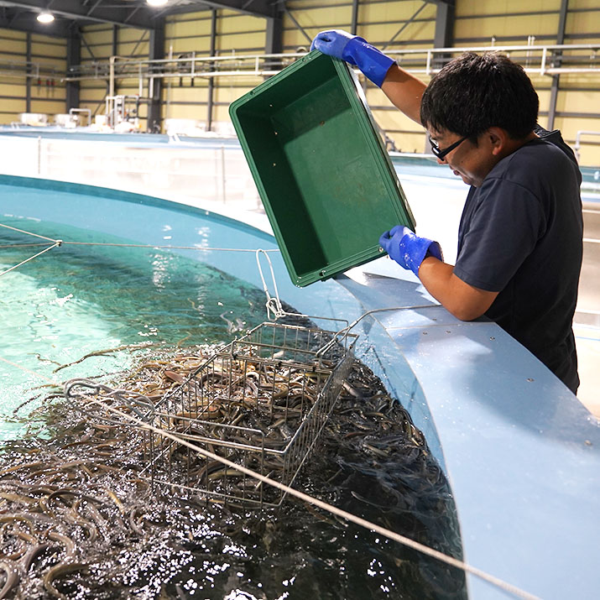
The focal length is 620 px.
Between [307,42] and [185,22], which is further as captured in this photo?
[185,22]

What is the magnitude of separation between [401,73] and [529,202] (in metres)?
1.01

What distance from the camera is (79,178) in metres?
8.52

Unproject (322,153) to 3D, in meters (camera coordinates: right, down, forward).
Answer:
(0.09, -0.56, 2.39)

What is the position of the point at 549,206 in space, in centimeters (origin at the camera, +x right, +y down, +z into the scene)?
(56, -21, 140)

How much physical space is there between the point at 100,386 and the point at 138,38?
22647mm

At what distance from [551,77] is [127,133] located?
9788mm

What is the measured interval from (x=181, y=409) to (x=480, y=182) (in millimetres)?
1170

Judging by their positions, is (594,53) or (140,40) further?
(140,40)

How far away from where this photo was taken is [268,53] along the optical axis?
1731 centimetres

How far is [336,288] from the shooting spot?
323 centimetres

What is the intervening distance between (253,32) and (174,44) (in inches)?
146

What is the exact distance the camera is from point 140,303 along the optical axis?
392 centimetres

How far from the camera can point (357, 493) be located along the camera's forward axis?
6.20 feet

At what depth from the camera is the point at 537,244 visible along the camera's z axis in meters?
1.45

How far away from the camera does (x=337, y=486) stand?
75.2 inches

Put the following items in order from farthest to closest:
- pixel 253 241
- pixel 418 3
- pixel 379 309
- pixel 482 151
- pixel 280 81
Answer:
pixel 418 3 → pixel 253 241 → pixel 280 81 → pixel 379 309 → pixel 482 151

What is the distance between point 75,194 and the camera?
8664 millimetres

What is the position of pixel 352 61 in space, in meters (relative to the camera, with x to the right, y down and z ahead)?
(0.18, -0.80, 2.09)

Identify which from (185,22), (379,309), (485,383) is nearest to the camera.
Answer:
(485,383)

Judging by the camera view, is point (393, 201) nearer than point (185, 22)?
Yes

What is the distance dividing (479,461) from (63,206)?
7902mm

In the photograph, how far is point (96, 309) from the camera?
3.77 m
